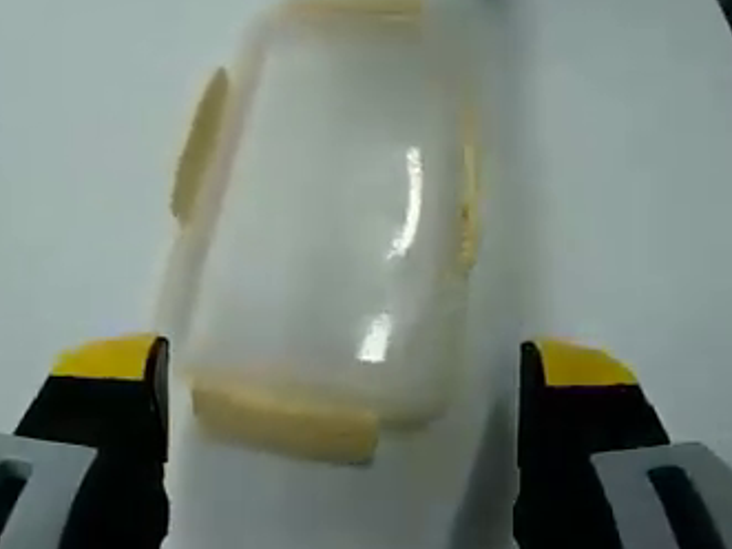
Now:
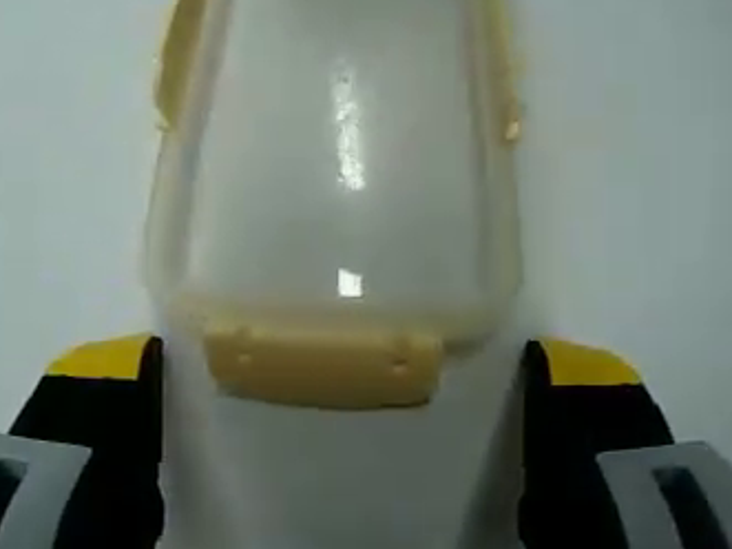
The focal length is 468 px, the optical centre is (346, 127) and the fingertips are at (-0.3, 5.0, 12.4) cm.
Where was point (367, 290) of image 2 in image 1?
[337, 365]
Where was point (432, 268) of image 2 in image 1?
[393, 353]
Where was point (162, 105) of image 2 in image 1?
[177, 212]
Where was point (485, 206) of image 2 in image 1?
[441, 305]
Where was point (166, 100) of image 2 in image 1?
[181, 208]
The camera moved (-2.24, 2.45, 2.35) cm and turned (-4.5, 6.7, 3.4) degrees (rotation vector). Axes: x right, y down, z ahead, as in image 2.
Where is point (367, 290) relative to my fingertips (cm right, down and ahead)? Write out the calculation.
Same point in image 1: (337, 365)
Lens distortion: large, but it mostly cancels out here
Corrected for the turn = (337, 365) rotated by (4.5, -6.7, -3.4) degrees = (296, 324)
Parallax in x = 296 − 367 = -71 px
Pixels from centre = 296 − 346 = -50 px
Depth = (focal length × move right − pixels from centre × move ahead) ÷ parallax = (468 × (-2.24) − (-50) × 2.35) ÷ (-71) = (-1048.32 − (-117.5)) ÷ (-71) = -930.82 ÷ (-71) = 13.1 cm
Right of the camera = (x − centre x) × depth ÷ focal length = (367 − 346) × 13.1 ÷ 468 = 0.6 cm
Down from the camera = (y − centre y) × depth ÷ focal length = (290 − 127) × 13.1 ÷ 468 = 4.6 cm
Offset = (right, down, depth) − fingertips = (0.6, 4.6, 13.1) − (-0.3, 5.0, 12.4) = (0.9, -0.4, 0.7) cm
Would closing now pinch that exact spot? maybe
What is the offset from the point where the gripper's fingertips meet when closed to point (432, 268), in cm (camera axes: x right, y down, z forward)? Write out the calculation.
Same point in image 1: (393, 353)
Lens distortion: large, but it mostly cancels out here
Corrected for the turn = (393, 353) rotated by (4.5, -6.7, -3.4) degrees = (349, 307)
Parallax in x = 349 − 432 = -83 px
Pixels from centre = 349 − 346 = 3 px
Depth = (focal length × move right − pixels from centre × move ahead) ÷ parallax = (468 × (-2.24) − 3 × 2.35) ÷ (-83) = (-1048.32 − 7.05) ÷ (-83) = -1055.37 ÷ (-83) = 12.7 cm
Right of the camera ≈ 2.4 cm
Down from the camera ≈ 4.0 cm
Offset = (right, down, depth) − fingertips = (2.4, 4.0, 12.7) − (-0.3, 5.0, 12.4) = (2.7, -1.0, 0.3) cm
Would closing now pinch that exact spot? maybe
